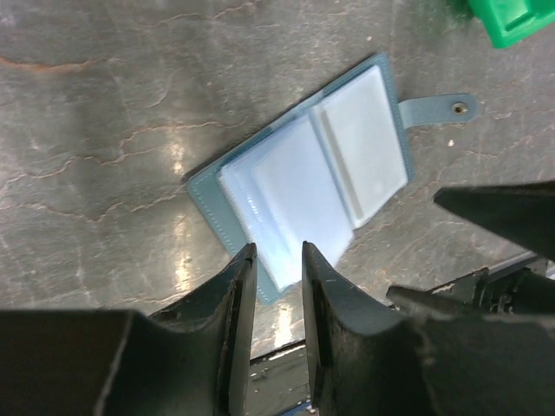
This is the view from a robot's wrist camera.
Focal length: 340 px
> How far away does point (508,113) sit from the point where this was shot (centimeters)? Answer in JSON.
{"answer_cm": 34.7}
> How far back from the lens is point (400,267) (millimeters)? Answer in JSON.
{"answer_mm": 309}
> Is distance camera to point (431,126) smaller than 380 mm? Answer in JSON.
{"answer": true}
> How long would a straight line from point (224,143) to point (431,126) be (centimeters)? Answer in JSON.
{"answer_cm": 18.7}
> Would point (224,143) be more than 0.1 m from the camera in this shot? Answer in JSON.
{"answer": true}
